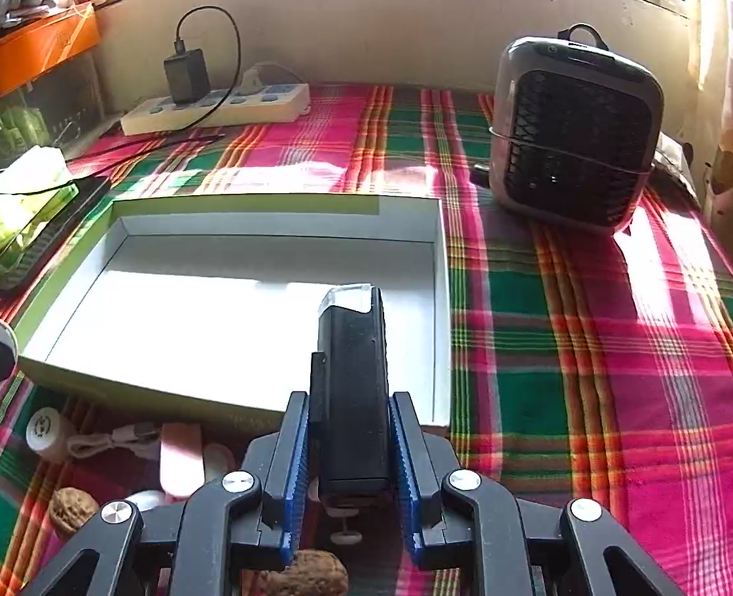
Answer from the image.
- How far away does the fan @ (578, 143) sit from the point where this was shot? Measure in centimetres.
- Its depth is about 21.8 centimetres.
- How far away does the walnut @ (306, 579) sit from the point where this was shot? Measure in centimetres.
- Its depth is about 10.7 centimetres.
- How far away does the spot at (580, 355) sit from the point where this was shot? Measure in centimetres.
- Its depth is about 19.6 centimetres.
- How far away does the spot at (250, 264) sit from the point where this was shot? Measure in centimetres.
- Its depth is about 24.7 centimetres.
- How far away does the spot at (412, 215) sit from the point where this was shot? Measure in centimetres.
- Its depth is about 24.1 centimetres.
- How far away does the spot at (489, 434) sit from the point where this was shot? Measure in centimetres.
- Its depth is about 17.0 centimetres.
